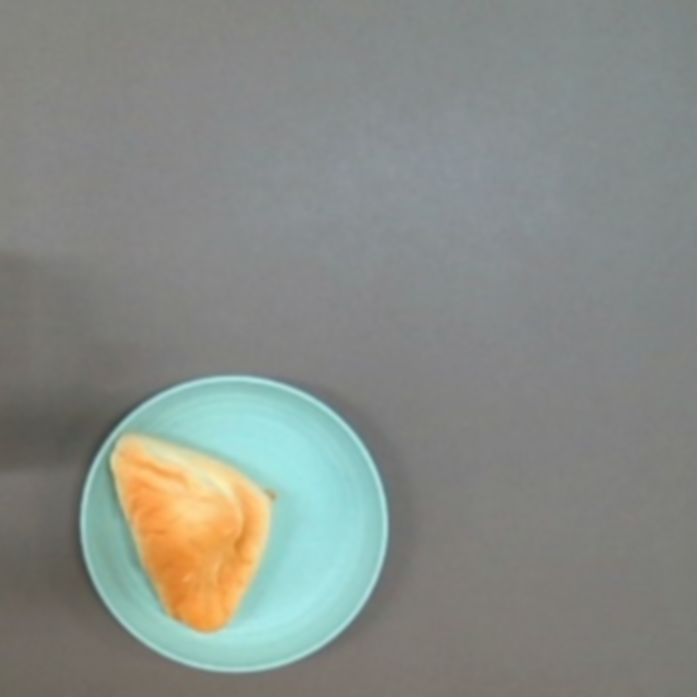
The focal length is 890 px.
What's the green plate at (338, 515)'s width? ~202 millimetres.
